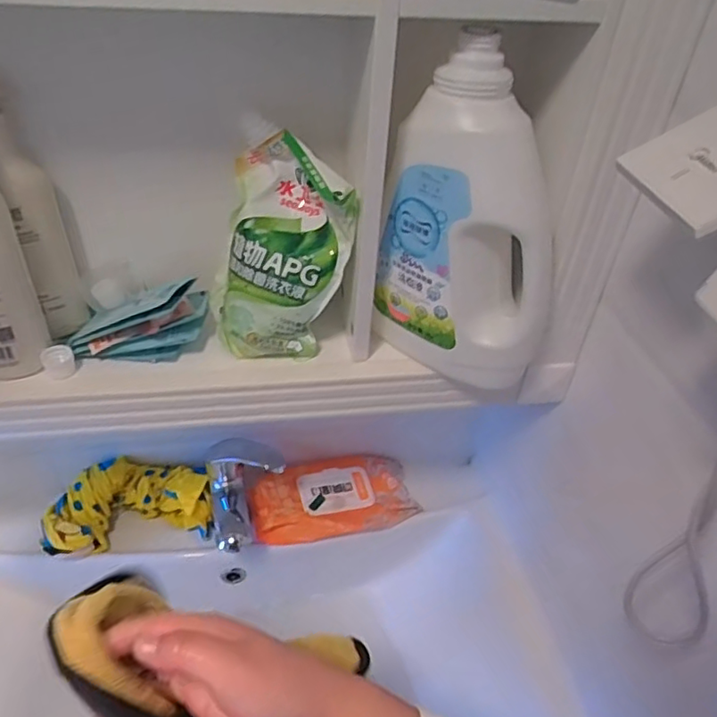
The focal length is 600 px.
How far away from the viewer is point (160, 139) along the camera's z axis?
23.70 inches

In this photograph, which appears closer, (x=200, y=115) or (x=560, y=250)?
(x=560, y=250)

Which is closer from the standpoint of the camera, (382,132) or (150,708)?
(150,708)

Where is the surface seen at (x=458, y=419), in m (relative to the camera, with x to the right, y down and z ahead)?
(0.152, 0.092, 0.908)

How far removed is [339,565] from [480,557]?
197 mm

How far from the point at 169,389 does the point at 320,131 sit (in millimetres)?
284

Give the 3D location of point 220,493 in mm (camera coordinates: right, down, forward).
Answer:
(-170, 167, 743)

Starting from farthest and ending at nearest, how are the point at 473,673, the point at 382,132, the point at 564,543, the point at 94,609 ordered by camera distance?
the point at 473,673
the point at 564,543
the point at 382,132
the point at 94,609

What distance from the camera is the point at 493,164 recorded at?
17.99 inches

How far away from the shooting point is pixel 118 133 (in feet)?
1.980

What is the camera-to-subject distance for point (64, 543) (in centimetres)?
70.9

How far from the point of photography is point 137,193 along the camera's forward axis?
62.6 cm

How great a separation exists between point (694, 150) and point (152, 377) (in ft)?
1.567

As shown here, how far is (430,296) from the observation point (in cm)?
53.0

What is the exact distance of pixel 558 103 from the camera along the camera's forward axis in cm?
48.4

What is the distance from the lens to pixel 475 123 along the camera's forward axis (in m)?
0.449

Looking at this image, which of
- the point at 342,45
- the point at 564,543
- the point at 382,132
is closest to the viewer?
the point at 382,132

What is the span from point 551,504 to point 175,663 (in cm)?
49.6

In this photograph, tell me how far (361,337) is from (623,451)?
0.269 m

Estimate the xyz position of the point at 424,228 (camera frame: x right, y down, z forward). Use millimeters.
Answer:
(55, -108, 500)

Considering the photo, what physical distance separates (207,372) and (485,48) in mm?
373

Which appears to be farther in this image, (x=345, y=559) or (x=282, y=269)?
(x=345, y=559)

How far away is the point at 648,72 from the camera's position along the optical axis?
1.389ft
